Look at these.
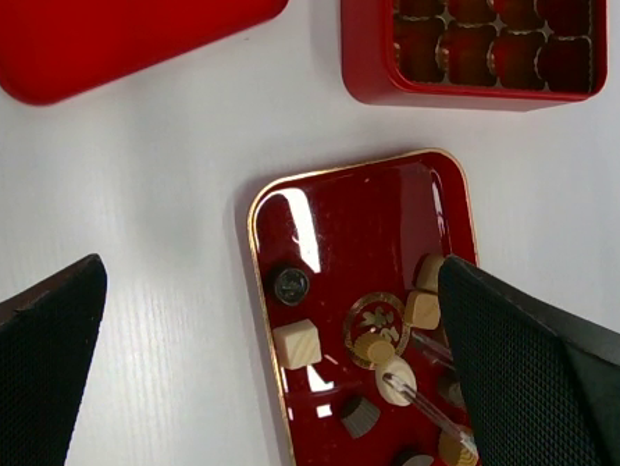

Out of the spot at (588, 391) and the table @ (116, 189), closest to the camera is the spot at (588, 391).
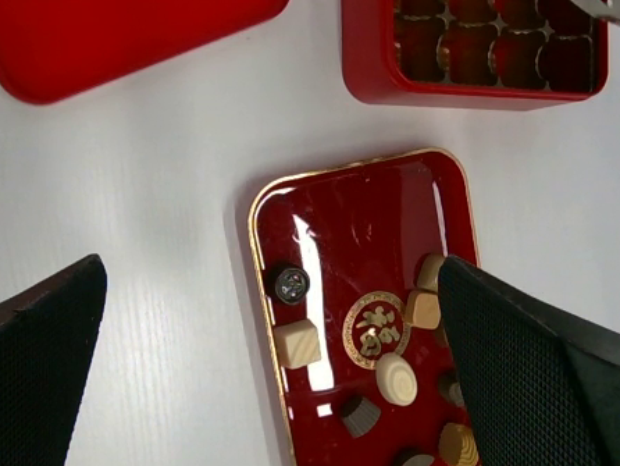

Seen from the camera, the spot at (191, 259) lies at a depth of 13.3 inches.
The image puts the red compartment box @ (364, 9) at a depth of 13.3 inches.
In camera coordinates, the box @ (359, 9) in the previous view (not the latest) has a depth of 13.5 inches.
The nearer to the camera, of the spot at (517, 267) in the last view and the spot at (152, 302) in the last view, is the spot at (152, 302) in the last view.
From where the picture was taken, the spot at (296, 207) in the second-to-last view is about 14.2 inches away.
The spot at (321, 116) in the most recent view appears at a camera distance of 14.4 inches.
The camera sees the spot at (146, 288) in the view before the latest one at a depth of 12.9 inches.
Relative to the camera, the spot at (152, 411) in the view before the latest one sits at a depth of 13.1 inches.
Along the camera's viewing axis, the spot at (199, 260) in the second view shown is 13.4 inches out.
